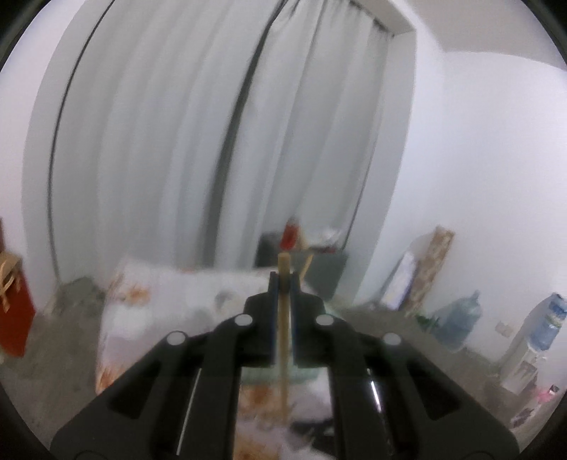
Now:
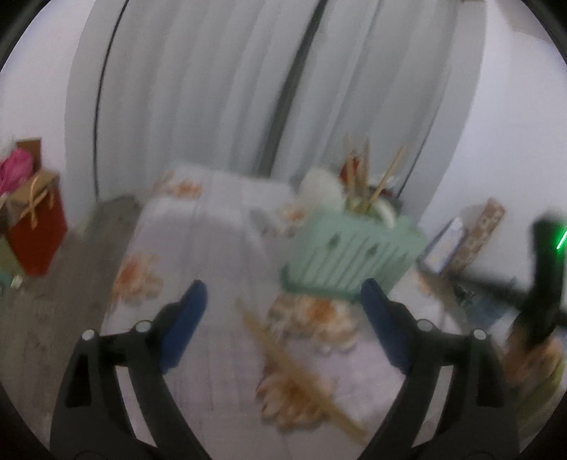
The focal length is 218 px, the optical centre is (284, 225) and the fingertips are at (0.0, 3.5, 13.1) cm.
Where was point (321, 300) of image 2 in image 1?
[260, 387]
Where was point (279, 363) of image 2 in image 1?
[232, 439]
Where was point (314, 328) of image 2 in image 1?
[256, 410]
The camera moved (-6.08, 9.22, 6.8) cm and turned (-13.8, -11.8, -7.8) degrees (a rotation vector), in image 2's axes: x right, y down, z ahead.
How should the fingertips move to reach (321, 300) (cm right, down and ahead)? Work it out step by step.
In image 1: (260, 387)
Lens distortion: too large to triangulate
Estimated depth ≈ 31.2 cm
Right of the camera ≈ 5.6 cm
Down from the camera ≈ 11.2 cm
From the fingertips = (right, down, depth) - fingertips = (5.6, 11.2, 31.2) - (0.0, 3.5, 13.1) = (5.6, 7.7, 18.1) cm
Between the fingers? no
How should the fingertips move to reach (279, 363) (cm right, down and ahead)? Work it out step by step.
In image 1: (232, 439)
Lens distortion: too large to triangulate
Estimated depth ≈ 20.7 cm
Right of the camera ≈ -0.6 cm
Down from the camera ≈ 15.2 cm
From the fingertips = (right, down, depth) - fingertips = (-0.6, 15.2, 20.7) - (0.0, 3.5, 13.1) = (-0.6, 11.7, 7.6) cm
Between the fingers? no
